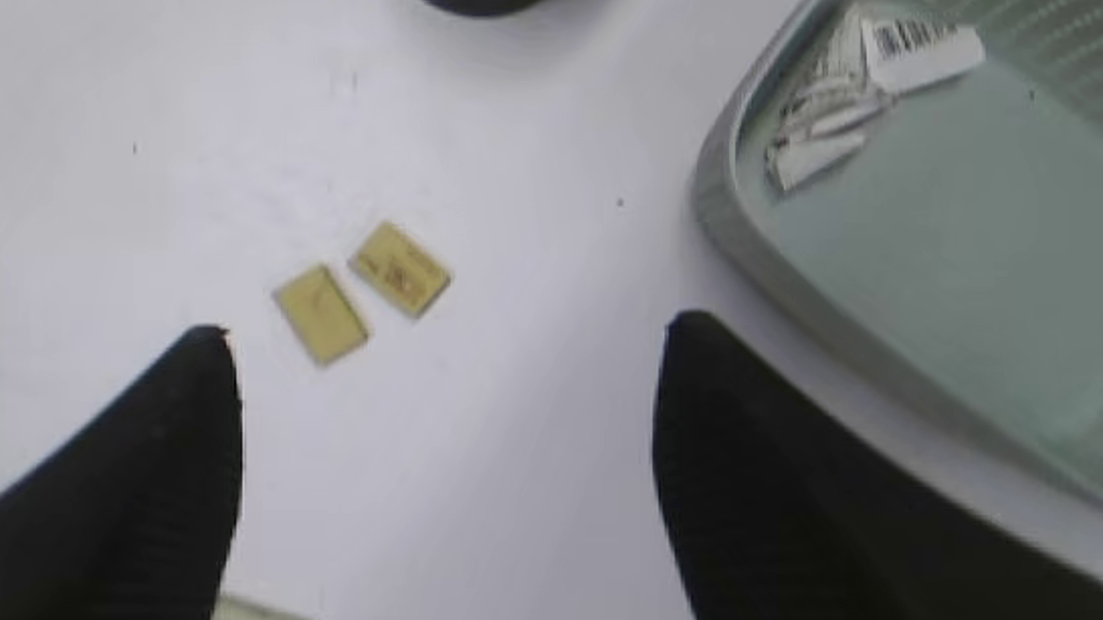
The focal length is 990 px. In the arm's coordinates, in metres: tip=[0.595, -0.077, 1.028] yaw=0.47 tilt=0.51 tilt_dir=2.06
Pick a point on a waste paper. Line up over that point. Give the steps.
Waste paper: at (861, 81)
Where the gripper would land: (448, 310)
Gap right in the image ≈ 0.149 m
Gap up in the image ≈ 0.080 m
Image right, in the arm's axes = (cos(yaw), sin(yaw)) = (cos(0.47), sin(0.47)) = (0.892, 0.453)
Image up, in the arm's axes = (-sin(yaw), cos(yaw)) = (-0.453, 0.892)
Move = gap right * image right + gap up * image up = 0.149 * (0.892, 0.453) + 0.080 * (-0.453, 0.892) = (0.097, 0.139) m
Target = tip + move = (0.595, -0.077) + (0.097, 0.139) = (0.692, 0.062) m
Distance to move = sqrt(0.097^2 + 0.139^2) = 0.169 m
Lined up before the move (within 0.02 m)? 0.169 >= 0.02, so no
